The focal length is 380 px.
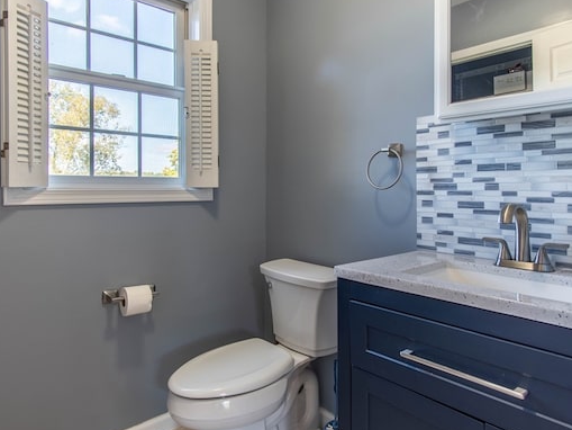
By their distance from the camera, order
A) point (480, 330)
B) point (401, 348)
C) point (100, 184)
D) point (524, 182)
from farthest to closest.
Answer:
1. point (100, 184)
2. point (524, 182)
3. point (401, 348)
4. point (480, 330)

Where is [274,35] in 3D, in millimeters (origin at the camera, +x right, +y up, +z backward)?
(-61, 1003, -2081)

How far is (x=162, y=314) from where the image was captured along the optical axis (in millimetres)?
1812

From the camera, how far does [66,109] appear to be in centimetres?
160

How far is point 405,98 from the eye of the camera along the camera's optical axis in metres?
1.45

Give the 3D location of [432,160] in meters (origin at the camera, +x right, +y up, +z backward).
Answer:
(0.54, 0.20, -1.37)

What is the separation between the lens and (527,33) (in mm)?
1083

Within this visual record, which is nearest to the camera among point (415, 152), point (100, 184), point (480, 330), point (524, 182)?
point (480, 330)

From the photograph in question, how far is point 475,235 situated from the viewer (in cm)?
127

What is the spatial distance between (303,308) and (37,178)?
45.3 inches

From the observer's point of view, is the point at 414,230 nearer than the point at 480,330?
No

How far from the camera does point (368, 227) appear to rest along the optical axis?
160cm

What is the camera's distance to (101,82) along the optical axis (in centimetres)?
167

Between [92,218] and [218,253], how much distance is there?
628mm

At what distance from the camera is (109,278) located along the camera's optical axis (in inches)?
65.5

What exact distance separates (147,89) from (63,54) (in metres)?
0.35

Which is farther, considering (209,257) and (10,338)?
(209,257)

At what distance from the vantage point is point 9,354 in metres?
1.45

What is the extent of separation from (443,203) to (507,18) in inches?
24.3

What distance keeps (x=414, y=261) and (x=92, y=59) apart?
158cm

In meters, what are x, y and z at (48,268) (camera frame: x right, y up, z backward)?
(-0.94, -0.21, -1.52)

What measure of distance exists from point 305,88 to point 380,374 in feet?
4.59

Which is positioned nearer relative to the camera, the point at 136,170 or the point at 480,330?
the point at 480,330
